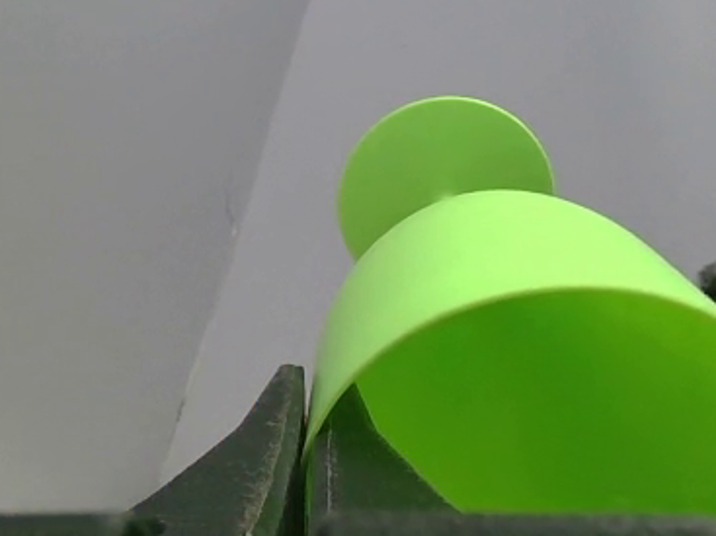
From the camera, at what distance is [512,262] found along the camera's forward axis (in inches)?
4.41

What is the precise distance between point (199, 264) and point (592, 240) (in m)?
0.748

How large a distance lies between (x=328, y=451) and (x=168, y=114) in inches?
25.82

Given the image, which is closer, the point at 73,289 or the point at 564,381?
the point at 564,381

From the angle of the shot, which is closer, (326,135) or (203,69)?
(203,69)

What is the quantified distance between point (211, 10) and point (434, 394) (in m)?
0.601

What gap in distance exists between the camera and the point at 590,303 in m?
0.174

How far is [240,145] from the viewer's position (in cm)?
81.1

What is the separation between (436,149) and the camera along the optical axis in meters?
0.256

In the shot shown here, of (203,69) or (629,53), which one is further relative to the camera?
(203,69)

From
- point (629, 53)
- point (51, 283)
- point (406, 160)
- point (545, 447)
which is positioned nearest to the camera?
point (545, 447)

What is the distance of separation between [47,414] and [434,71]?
501mm

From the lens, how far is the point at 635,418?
0.160m

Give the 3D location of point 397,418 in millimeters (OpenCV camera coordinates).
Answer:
(9, 34, 174)

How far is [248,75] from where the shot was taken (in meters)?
0.774

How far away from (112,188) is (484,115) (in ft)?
1.683

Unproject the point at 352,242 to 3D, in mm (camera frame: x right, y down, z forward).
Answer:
(-2, -9, 266)

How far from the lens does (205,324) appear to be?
89.1cm

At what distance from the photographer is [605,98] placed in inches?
25.19

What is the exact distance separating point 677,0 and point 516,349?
1.719 feet

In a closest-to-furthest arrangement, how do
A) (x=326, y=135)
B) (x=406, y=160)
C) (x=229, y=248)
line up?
(x=406, y=160)
(x=326, y=135)
(x=229, y=248)

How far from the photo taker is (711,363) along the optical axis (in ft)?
0.465

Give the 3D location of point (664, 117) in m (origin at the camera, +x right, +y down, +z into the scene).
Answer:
(0.246, -0.120, 0.616)
